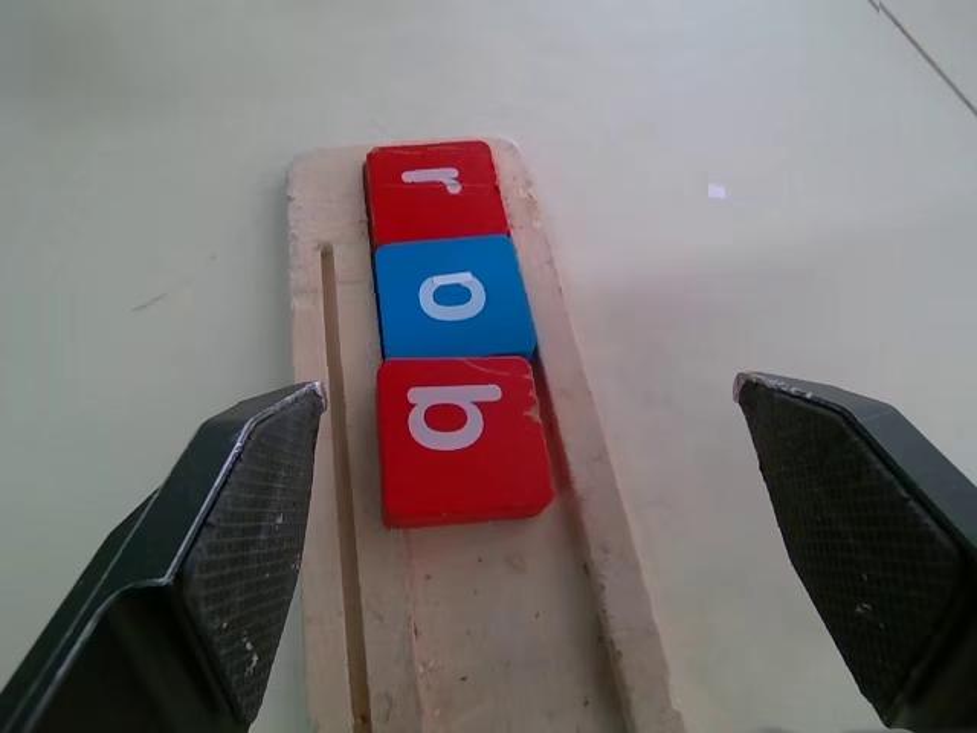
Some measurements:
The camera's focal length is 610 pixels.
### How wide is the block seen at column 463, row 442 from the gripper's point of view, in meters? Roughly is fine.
0.03 m

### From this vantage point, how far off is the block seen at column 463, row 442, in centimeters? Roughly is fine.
11 cm

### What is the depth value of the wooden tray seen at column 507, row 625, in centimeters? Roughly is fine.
10 cm

